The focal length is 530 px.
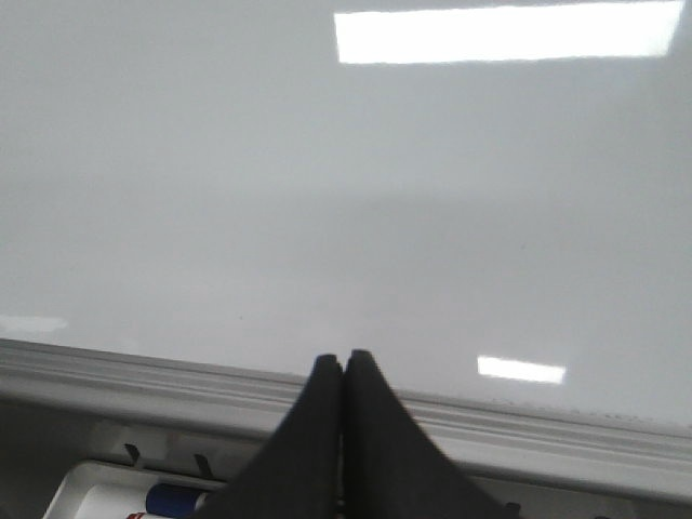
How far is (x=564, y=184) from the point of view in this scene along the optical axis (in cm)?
16.8

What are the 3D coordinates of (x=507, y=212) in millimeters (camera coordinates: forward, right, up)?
(169, 52, 11)

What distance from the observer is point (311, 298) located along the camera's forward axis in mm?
172

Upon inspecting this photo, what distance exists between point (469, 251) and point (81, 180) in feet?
0.44

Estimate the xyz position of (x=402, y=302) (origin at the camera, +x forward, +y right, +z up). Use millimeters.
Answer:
(168, 19, -17)

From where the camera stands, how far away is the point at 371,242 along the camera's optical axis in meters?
0.17

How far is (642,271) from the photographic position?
0.529ft

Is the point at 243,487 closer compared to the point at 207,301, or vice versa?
the point at 243,487

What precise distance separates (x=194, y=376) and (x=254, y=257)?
42 mm

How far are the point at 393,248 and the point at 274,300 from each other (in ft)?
0.14

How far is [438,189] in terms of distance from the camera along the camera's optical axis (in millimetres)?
172

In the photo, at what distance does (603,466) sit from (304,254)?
10.5 cm

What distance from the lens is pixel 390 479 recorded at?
0.07 m

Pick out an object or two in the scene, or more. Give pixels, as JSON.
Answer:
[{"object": "tray", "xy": [76, 488]}]

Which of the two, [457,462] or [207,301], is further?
[207,301]

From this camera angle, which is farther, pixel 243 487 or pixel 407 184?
pixel 407 184

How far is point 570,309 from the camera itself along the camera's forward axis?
0.531ft

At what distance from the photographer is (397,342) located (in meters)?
0.17
